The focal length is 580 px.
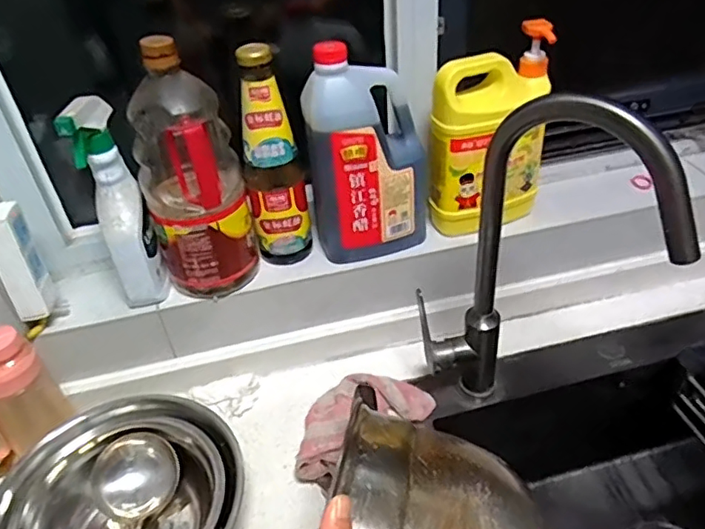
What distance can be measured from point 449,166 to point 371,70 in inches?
5.76

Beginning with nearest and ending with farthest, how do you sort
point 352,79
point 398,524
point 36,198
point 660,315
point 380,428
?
point 398,524
point 380,428
point 352,79
point 36,198
point 660,315

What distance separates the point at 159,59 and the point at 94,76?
77.59 inches

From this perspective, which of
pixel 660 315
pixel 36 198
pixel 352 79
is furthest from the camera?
pixel 660 315

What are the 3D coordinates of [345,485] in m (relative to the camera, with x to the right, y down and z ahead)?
(-0.005, 0.146, 0.380)

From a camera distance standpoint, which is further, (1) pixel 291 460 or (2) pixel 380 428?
(1) pixel 291 460

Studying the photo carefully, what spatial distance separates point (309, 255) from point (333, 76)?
23.6 cm

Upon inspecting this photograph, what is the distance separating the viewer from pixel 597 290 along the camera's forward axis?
0.84 meters

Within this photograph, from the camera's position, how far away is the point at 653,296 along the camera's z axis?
82.7 centimetres

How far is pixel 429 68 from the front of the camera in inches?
27.99

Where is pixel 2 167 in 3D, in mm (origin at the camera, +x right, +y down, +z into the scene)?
(-399, -111, 657)

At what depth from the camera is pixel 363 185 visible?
670 mm

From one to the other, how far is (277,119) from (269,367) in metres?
0.33

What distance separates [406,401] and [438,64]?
0.42 meters

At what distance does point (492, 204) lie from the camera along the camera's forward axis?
573 mm

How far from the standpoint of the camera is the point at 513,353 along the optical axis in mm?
779

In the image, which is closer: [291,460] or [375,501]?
[375,501]

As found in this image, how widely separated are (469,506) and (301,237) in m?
0.42

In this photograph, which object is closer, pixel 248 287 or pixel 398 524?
pixel 398 524

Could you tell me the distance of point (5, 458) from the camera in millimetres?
661

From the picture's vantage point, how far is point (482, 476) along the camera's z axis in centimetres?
41.6

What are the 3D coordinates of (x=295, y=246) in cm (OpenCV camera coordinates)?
(-7.2, -2.3, 73.0)

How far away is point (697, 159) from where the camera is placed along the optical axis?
2.745ft
